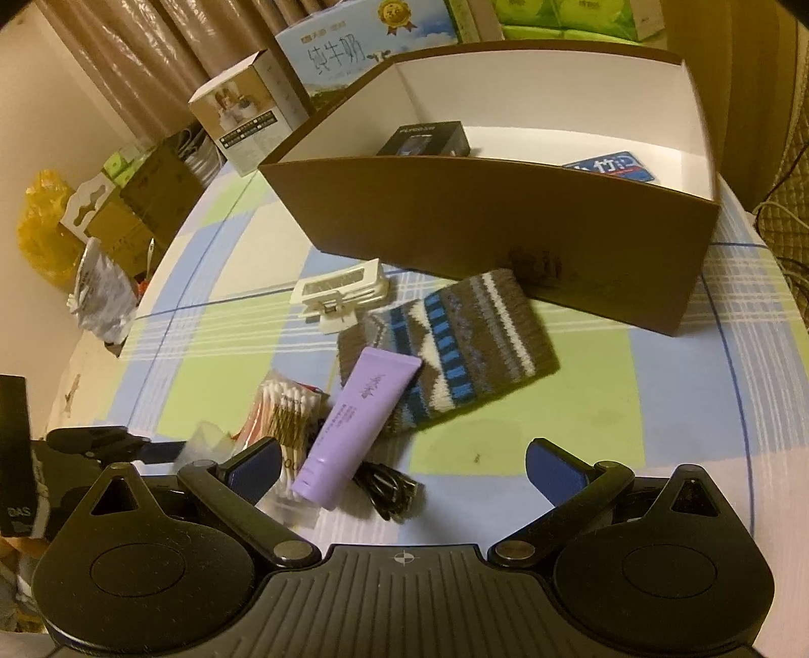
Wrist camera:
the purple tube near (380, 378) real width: 0.032 meters.
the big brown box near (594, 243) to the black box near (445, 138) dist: 0.226 meters.
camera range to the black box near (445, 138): 0.339 meters.
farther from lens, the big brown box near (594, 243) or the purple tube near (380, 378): The purple tube.
